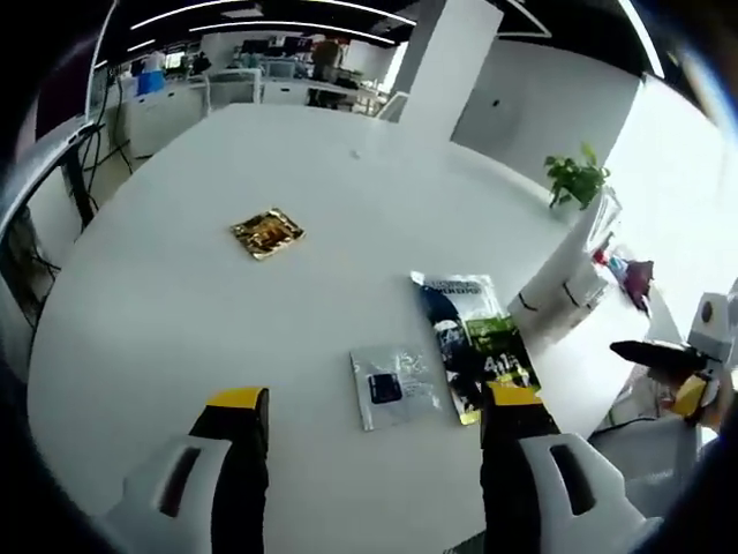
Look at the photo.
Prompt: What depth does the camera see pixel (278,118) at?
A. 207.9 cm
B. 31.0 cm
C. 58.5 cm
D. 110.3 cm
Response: C. 58.5 cm

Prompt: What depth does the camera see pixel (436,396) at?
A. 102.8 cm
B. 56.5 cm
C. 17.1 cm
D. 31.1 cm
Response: C. 17.1 cm

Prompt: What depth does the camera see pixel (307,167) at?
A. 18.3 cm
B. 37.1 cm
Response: B. 37.1 cm

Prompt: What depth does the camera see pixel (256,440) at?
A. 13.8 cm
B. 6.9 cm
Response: B. 6.9 cm

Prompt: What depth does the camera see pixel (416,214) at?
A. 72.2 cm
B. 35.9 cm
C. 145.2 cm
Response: B. 35.9 cm

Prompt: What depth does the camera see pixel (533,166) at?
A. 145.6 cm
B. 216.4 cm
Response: B. 216.4 cm

